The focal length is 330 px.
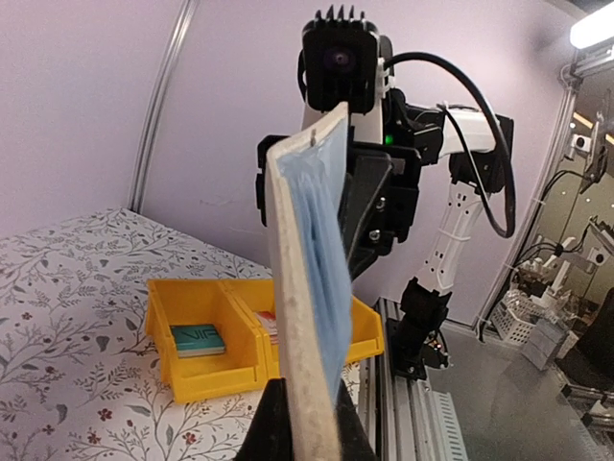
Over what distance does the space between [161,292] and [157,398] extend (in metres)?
0.152

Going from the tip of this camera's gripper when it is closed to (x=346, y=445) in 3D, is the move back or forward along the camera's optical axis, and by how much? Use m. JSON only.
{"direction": "back", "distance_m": 0.034}

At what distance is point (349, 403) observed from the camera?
76mm

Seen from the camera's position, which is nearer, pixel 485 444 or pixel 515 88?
pixel 485 444

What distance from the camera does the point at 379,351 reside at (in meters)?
0.520

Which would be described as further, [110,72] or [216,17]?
[216,17]

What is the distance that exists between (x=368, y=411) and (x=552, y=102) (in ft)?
2.686

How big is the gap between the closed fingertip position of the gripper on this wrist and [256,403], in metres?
0.332

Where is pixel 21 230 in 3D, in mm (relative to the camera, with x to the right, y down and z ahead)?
(-579, 9, 498)

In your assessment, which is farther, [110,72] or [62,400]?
[110,72]

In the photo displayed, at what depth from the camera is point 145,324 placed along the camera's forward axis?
0.416 m

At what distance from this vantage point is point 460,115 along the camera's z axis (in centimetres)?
35.2

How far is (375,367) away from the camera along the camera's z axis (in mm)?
525

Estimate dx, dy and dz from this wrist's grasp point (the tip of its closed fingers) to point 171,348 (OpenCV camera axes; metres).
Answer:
(-0.144, 0.081, 0.225)

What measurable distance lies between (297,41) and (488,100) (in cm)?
48.7

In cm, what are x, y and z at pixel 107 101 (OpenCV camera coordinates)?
(-46.1, -29.3, 63.8)

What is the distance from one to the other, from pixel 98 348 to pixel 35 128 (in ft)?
1.445

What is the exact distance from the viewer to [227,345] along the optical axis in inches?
17.28

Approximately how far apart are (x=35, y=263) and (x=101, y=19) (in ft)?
1.660

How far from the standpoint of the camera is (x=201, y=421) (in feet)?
1.032

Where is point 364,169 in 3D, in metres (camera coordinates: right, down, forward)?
(0.033, -0.031, 0.179)

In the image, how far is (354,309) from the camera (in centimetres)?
57.9

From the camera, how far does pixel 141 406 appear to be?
0.983ft

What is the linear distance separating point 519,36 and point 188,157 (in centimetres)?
93.1

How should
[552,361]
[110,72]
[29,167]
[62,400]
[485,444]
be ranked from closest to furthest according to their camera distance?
[62,400] < [485,444] < [29,167] < [110,72] < [552,361]

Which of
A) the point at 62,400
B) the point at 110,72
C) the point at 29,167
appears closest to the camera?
the point at 62,400

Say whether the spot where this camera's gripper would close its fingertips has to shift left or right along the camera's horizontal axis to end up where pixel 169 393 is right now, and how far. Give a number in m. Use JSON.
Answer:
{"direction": "left", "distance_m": 0.162}
